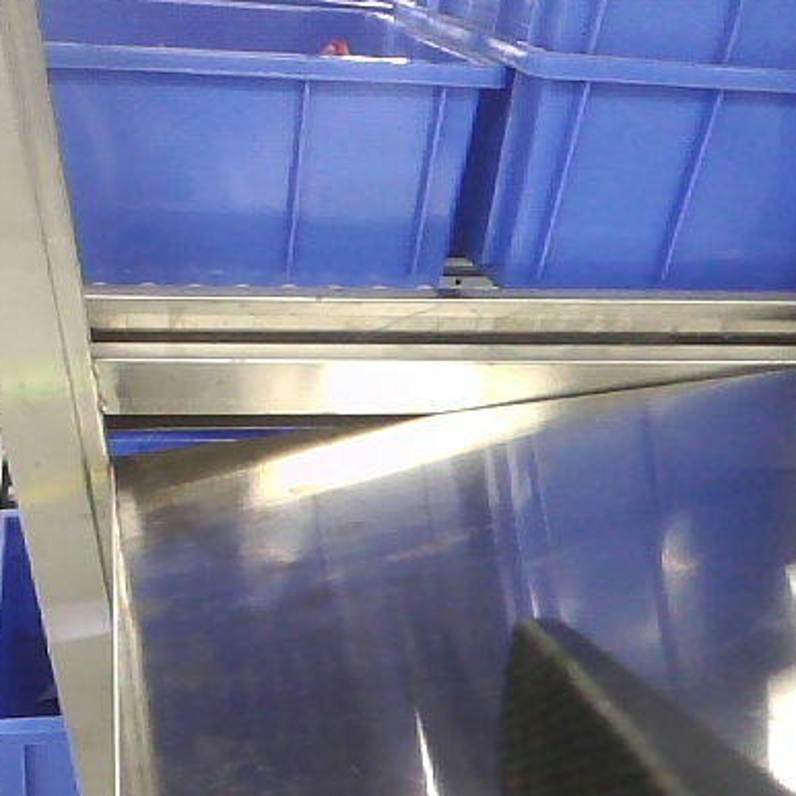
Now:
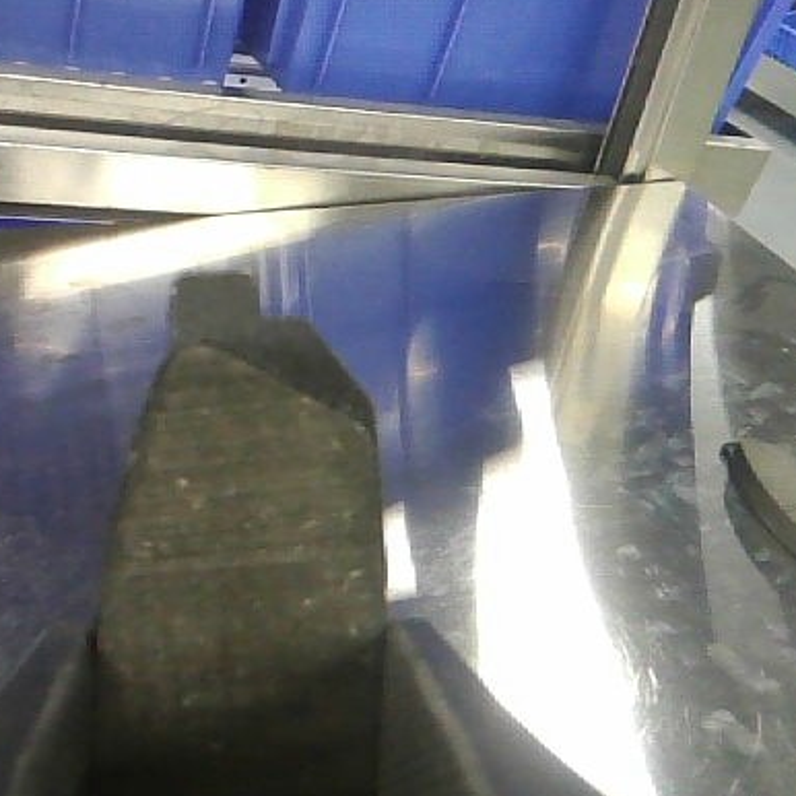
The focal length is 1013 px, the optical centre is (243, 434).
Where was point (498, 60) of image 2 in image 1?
[732, 239]
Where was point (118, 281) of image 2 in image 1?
[338, 486]
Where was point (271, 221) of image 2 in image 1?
[496, 416]
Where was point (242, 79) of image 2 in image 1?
[457, 280]
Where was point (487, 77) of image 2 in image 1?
[722, 256]
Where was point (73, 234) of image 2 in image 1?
[293, 440]
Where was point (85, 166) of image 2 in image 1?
[304, 375]
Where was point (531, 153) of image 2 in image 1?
[782, 329]
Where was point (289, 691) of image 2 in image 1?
out of view
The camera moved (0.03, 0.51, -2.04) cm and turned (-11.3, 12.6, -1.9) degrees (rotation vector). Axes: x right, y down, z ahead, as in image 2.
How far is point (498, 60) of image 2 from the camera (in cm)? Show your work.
In image 1: (732, 239)
Lens distortion: small
With the camera's turn undone = (732, 239) rotated by (11.3, -12.6, 1.9) degrees = (507, 58)
Disparity in x = 507 - 498 = 9 px, too small to triangulate
Depth by eye ≈ 81.0 cm
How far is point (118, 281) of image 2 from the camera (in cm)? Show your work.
In image 1: (338, 486)
Lens distortion: small
With the camera's turn undone = (338, 486) rotated by (11.3, -12.6, 1.9) degrees = (115, 284)
Disparity in x = 115 - 118 = -3 px, too small to triangulate
Depth by eye ≈ 62.7 cm
